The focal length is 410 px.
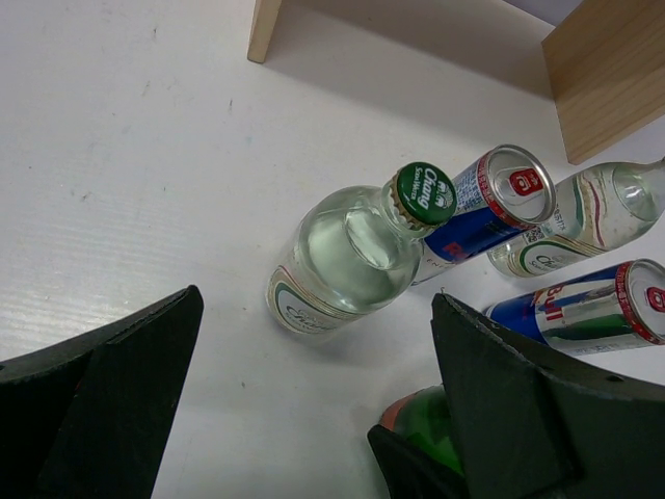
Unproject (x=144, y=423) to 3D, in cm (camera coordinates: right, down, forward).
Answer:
(-4.9, 4.6, 10.7)

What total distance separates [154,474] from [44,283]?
0.186 metres

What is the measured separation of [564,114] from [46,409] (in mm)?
577

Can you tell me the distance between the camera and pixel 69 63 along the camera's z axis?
0.973ft

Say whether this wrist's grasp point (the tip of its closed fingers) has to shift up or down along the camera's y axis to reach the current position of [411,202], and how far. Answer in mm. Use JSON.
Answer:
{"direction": "up", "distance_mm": 37}

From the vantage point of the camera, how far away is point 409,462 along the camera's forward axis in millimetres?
219

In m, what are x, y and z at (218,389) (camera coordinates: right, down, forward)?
(-0.072, 0.088, 0.260)

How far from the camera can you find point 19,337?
0.231 m

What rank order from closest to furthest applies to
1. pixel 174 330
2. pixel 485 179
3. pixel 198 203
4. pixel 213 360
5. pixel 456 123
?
pixel 174 330
pixel 485 179
pixel 213 360
pixel 198 203
pixel 456 123

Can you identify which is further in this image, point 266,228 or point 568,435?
point 266,228

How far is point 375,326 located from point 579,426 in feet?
0.840

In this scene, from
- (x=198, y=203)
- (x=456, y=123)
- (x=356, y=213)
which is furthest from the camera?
(x=456, y=123)

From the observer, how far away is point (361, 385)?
295 mm

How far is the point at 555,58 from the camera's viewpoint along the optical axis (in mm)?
520

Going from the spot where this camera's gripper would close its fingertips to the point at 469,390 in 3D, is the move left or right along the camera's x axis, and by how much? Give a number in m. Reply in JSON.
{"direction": "right", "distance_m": 0.043}

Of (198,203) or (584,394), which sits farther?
(198,203)

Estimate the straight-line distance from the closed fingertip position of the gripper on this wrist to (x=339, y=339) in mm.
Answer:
159

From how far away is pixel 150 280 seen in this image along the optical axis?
0.267m

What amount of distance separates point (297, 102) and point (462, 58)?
23.3cm

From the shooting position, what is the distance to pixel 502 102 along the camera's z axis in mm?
471

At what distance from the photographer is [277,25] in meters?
0.384

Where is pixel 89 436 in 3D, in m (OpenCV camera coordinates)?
(-0.050, 0.038, 0.083)

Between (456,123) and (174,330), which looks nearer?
(174,330)

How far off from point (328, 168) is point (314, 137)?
3.2 cm

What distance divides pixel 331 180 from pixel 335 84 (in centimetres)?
10.5

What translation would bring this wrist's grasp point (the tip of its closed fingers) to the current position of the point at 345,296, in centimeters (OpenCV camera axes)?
(1.3, 0.4, 4.7)

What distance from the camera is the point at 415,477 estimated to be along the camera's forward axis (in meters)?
0.217
